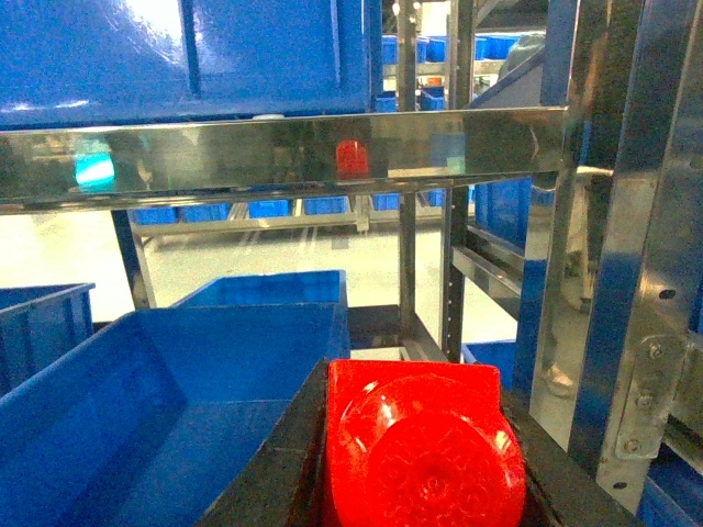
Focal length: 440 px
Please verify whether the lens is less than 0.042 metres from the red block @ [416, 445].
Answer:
Nope.
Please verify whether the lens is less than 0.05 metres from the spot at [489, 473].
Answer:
Nope.
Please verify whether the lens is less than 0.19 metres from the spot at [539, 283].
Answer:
Nope.
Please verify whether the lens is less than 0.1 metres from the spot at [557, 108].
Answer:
Nope.
